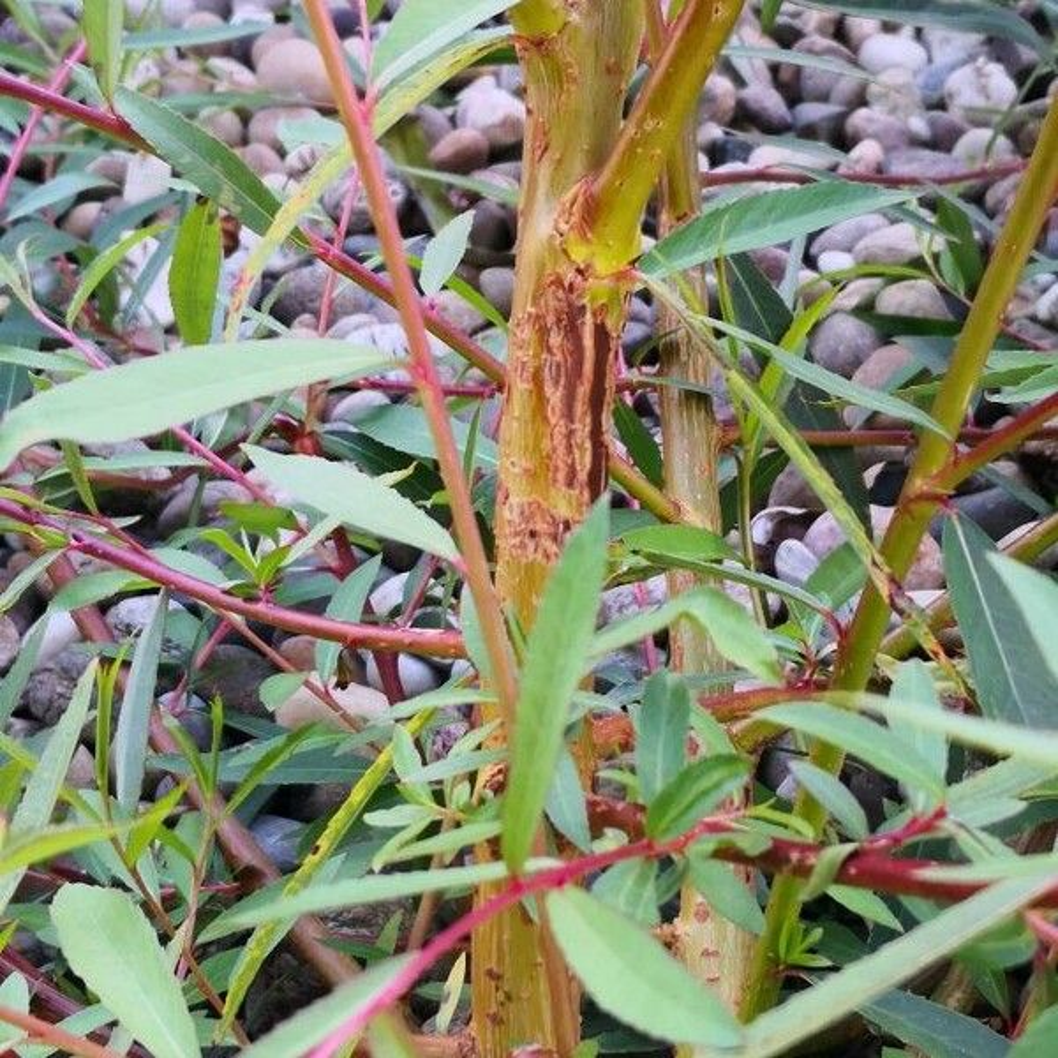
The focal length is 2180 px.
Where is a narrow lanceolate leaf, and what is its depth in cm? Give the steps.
Location: (551, 681)
Edge pixels: (508, 864), (596, 505)
Size in pixels = √((596 − 508)² + (864 − 505)²) = 370 px
True size ≈ 9.0 cm
Distance from the camera = focal length × true size / size in pixels = 2180 × 9.0 / 370 = 53.0 cm
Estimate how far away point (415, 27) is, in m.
0.586
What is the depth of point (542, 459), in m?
0.658
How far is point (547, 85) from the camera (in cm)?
64.6
